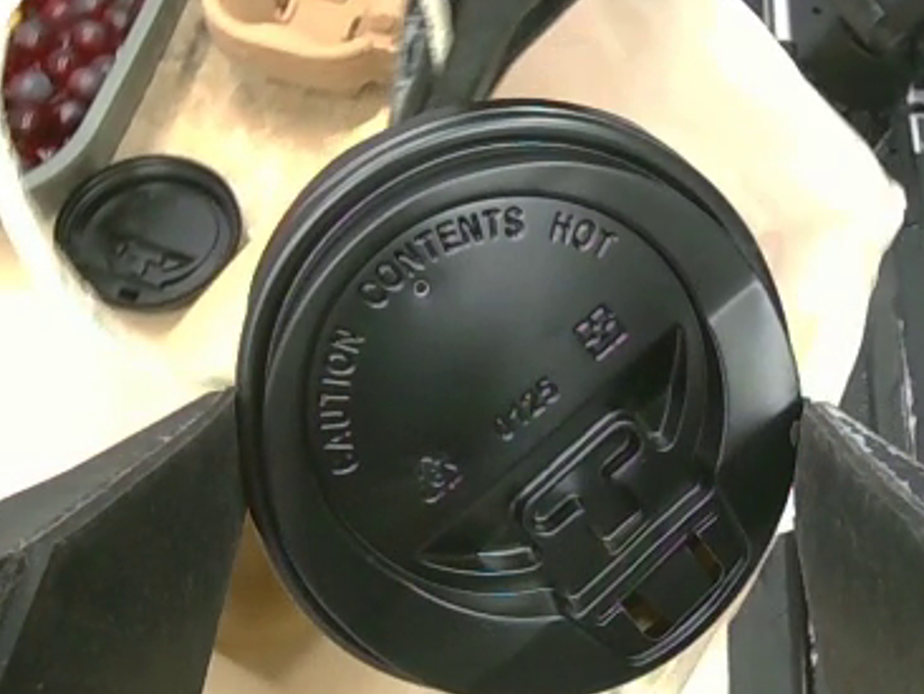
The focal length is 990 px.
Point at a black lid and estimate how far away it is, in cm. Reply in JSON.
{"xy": [147, 225], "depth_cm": 52.4}
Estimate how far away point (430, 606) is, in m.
0.139
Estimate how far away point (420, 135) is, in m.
0.142
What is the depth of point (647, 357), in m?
0.147
